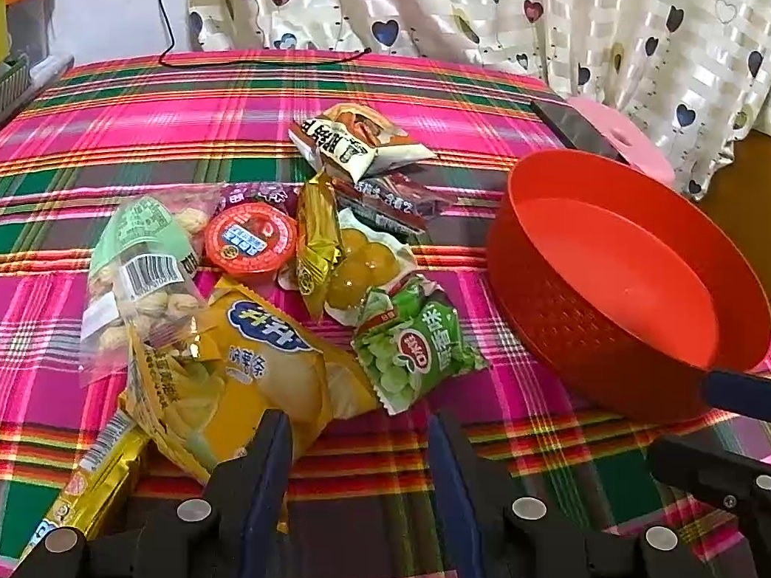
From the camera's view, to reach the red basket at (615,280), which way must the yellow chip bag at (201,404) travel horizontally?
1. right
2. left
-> 1. right
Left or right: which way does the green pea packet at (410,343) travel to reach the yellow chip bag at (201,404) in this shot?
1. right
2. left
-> 2. left
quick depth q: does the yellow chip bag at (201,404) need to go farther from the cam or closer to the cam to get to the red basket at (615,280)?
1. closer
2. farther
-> 2. farther
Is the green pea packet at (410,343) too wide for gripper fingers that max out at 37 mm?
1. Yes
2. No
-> 1. Yes
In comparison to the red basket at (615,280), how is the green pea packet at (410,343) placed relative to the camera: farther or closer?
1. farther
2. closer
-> 2. closer
